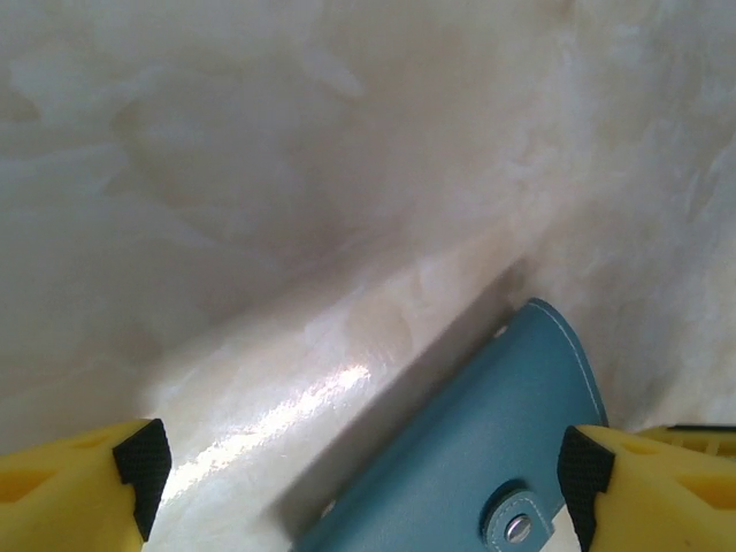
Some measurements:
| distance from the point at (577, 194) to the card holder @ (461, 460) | 10.0 cm |
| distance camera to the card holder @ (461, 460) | 13.0 cm |
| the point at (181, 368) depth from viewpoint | 10.5 cm |
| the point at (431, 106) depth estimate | 12.5 cm |
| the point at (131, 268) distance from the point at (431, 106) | 8.7 cm |
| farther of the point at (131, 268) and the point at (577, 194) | The point at (577, 194) |
